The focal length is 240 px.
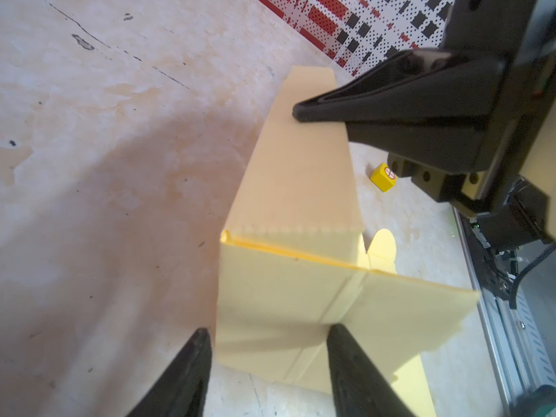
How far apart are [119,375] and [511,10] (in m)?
0.24

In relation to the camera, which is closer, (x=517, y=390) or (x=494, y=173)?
(x=494, y=173)

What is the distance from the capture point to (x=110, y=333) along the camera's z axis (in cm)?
14.0

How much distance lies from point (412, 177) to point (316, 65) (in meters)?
0.38

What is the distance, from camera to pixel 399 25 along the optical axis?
19.78 inches

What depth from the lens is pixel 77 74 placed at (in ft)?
0.67

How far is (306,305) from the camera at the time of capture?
85 millimetres

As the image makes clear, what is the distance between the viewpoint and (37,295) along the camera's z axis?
0.13m

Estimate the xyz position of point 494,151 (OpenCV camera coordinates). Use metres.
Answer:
(0.095, -0.024, 0.108)

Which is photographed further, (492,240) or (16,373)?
(492,240)

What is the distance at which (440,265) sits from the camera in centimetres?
34.6

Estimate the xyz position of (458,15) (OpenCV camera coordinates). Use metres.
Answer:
(0.084, -0.085, 0.114)

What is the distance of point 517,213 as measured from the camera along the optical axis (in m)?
0.35

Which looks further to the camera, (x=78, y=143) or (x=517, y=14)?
(x=78, y=143)

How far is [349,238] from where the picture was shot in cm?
7.0

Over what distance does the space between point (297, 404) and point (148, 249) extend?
0.15 meters

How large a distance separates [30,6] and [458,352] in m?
0.55

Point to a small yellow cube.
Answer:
(384, 176)
